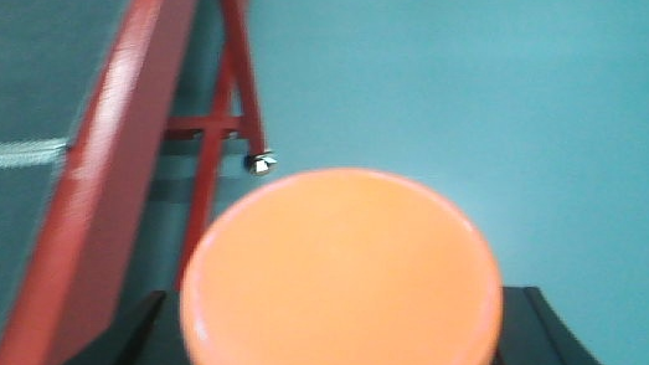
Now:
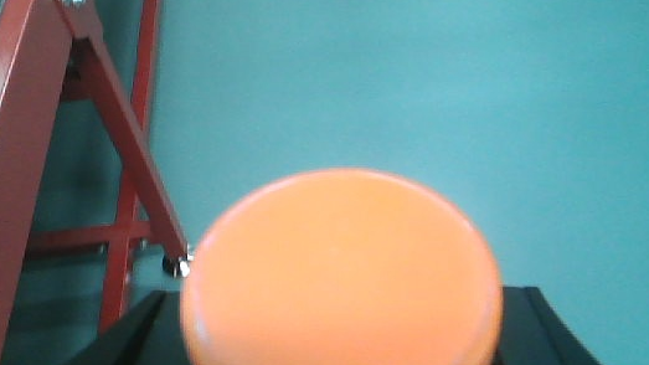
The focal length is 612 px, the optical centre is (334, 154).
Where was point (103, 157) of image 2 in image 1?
[199, 74]
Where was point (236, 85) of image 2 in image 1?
[318, 23]
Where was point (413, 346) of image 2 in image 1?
moved
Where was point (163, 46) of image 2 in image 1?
out of view
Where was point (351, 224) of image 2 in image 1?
moved
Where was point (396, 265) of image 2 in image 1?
moved
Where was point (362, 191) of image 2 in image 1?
moved
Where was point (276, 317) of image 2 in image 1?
moved
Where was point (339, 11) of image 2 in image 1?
out of view
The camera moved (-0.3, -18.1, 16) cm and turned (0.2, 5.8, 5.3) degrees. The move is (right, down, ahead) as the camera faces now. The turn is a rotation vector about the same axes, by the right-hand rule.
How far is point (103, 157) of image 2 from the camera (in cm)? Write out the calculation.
In image 1: (199, 74)
Lens distortion: small
Without the rotation = (199, 74) rotated by (-0.2, -5.8, -5.3) degrees = (125, 90)
Parallax in y = 90 − 157 = -67 px
Pixels from centre = 90 − 154 = -64 px
Depth = (focal length × move down − pixels from centre × move ahead) ÷ parallax = (612 × (-18.1) − (-64) × 16) ÷ (-67) = (-11077.2 − (-1024)) ÷ (-67) = -10053.2 ÷ (-67) = 150.0 cm
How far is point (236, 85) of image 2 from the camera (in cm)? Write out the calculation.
In image 1: (318, 23)
Lens distortion: small
Without the rotation = (318, 23) rotated by (-0.2, -5.8, -5.3) degrees = (244, 29)
Parallax in y = 29 − 85 = -56 px
Pixels from centre = 29 − 154 = -125 px
Depth = (focal length × move down − pixels from centre × move ahead) ÷ parallax = (612 × (-18.1) − (-125) × 16) ÷ (-56) = (-11077.2 − (-2000)) ÷ (-56) = -9077.2 ÷ (-56) = 162.1 cm
